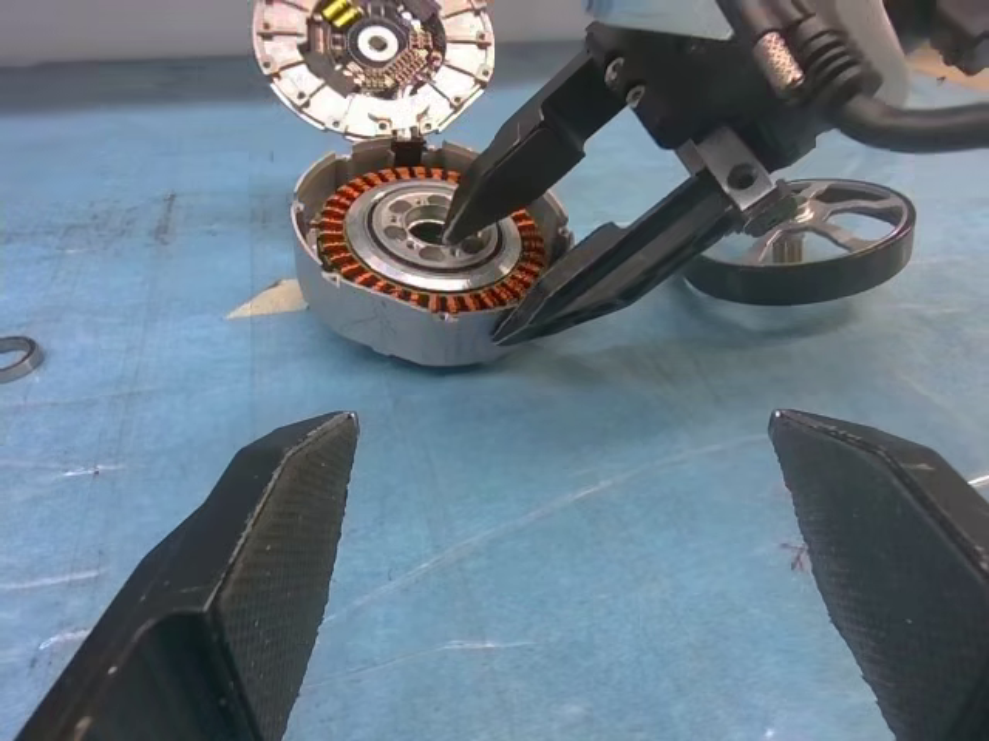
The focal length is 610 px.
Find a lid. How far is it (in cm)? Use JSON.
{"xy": [365, 68], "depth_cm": 23.5}
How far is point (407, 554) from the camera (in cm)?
14.3
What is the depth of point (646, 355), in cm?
20.4
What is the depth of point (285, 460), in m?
0.078
